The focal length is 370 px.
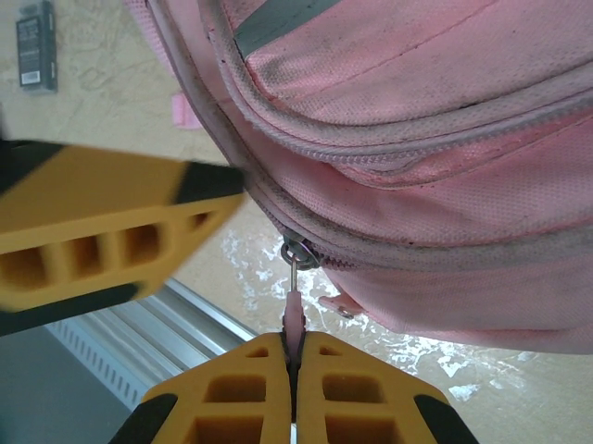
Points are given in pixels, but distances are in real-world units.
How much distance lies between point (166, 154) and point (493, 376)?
279mm

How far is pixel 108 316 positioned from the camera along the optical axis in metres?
0.365

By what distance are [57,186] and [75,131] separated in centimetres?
32.8

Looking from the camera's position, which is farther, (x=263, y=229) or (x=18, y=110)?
(x=18, y=110)

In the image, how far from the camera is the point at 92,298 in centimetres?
8.6

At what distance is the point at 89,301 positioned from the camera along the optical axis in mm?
86

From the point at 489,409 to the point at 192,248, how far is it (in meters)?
0.197

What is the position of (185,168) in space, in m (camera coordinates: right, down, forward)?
(-0.030, -0.014, 0.101)

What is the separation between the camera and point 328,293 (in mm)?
242

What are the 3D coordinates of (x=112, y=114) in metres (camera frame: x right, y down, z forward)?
(-0.167, -0.097, 0.333)

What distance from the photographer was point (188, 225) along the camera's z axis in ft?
0.296

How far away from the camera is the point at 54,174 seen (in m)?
0.095

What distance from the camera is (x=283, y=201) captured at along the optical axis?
0.101m

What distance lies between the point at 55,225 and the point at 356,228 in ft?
0.220

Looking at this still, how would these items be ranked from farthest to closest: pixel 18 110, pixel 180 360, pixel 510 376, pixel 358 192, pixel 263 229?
pixel 18 110 > pixel 180 360 > pixel 263 229 > pixel 510 376 > pixel 358 192

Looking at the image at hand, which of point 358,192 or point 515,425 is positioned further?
point 515,425

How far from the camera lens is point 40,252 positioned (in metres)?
0.081
